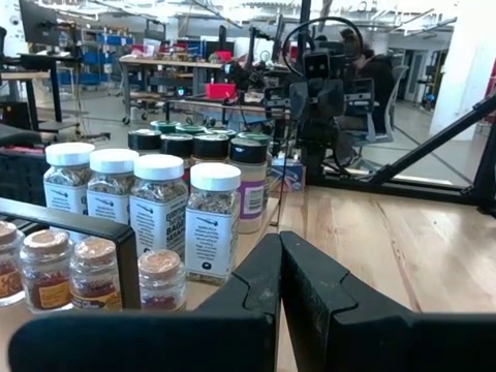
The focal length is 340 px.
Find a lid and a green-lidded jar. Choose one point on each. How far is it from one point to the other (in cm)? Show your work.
Lid: pixel (214, 176), depth ≈ 28.5 cm
Green-lidded jar: pixel (166, 127), depth ≈ 45.9 cm
Offset in the image plane ≈ 11.1 cm
Depth offset = 45.9 - 28.5 = 17.4 cm
Distance = sqrt(offset in the image plane^2 + depth offset^2) = sqrt(11.1^2 + 17.4^2) = 20.6 cm
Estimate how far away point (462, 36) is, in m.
3.38
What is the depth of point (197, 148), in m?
0.40
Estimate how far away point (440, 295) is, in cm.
40.3
